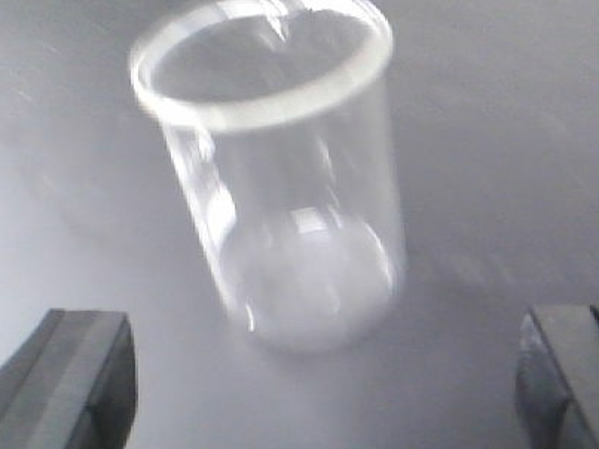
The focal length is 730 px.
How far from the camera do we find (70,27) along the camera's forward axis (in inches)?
14.62

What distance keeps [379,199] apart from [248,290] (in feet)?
0.139

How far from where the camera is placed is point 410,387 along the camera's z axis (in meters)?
0.184

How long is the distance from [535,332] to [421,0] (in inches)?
10.28

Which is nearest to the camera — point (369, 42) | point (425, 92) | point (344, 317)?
point (369, 42)

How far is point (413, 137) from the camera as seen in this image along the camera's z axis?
0.257m

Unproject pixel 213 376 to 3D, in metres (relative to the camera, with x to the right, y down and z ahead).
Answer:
(-0.022, 0.040, 0.197)

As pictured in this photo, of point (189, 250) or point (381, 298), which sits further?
point (189, 250)

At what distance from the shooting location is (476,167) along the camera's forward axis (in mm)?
240

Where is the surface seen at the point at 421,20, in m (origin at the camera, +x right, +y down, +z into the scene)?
(0.055, -0.092, 0.324)

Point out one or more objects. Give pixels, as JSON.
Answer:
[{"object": "beaker", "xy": [277, 174]}]

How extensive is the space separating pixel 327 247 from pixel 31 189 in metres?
0.131

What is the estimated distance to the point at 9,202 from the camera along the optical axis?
0.266 meters

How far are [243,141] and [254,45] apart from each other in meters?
0.046

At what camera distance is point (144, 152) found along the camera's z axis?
27.6cm

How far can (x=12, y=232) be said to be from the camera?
0.253 meters

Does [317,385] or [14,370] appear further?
[317,385]

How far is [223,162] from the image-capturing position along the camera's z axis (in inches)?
6.75
